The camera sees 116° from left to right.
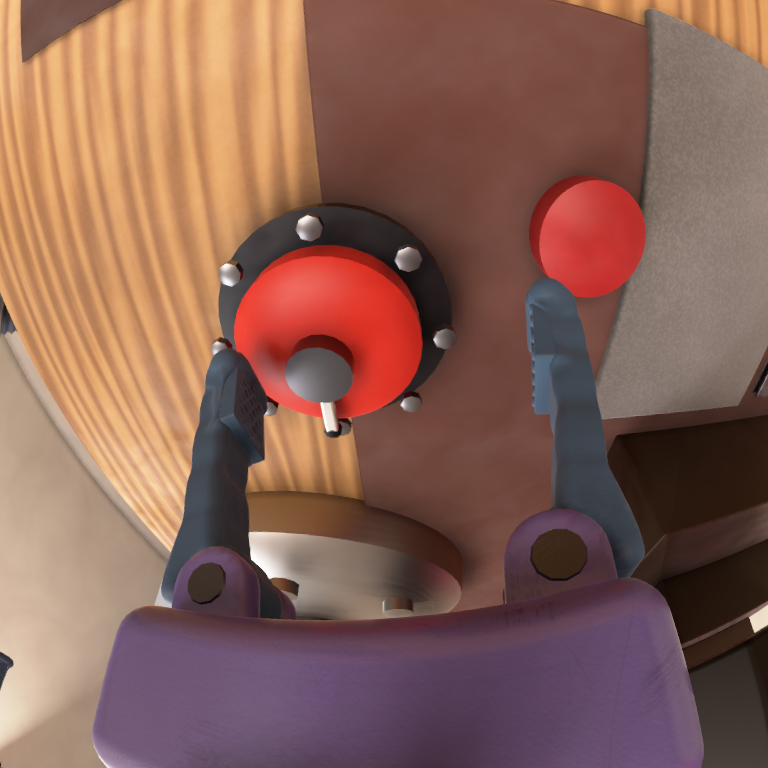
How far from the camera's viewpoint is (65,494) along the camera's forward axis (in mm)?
1392

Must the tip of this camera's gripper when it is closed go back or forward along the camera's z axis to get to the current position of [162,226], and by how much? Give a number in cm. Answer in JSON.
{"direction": "forward", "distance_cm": 2.0}

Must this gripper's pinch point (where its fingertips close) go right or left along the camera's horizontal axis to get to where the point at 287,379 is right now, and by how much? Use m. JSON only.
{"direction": "left", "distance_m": 0.037}

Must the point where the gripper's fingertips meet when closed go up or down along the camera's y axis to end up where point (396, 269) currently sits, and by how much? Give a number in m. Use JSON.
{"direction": "up", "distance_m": 0.033}

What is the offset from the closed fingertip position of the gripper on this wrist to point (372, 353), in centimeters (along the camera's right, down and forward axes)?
(-0.5, 0.3, 1.1)

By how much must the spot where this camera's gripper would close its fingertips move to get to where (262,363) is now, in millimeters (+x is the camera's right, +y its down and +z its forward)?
(-50, 6, 16)

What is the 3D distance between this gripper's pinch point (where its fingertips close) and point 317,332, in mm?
26

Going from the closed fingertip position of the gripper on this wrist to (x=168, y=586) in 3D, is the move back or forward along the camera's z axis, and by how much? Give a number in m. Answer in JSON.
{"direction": "back", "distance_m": 0.071}

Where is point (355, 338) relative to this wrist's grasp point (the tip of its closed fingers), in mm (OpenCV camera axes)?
(-11, -3, 6)

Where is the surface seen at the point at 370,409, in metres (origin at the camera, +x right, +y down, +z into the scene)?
(-0.006, 0.011, 0.169)

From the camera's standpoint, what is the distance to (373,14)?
0.098 metres

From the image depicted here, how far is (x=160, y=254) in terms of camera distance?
6.46 inches

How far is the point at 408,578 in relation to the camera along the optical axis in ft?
0.909

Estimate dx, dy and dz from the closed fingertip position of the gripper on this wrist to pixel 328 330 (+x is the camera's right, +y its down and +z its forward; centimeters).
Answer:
(-2.1, -0.5, 0.4)

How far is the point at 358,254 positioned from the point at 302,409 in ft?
0.238

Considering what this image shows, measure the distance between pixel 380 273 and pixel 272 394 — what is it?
0.235ft

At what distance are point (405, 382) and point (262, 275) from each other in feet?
0.243

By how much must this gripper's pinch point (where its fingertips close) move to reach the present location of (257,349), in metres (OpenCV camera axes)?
(-0.051, 0.000, 0.012)

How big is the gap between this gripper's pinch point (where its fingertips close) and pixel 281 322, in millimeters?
40

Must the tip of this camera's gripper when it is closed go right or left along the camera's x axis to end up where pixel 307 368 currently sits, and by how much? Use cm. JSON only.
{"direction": "left", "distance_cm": 2.8}
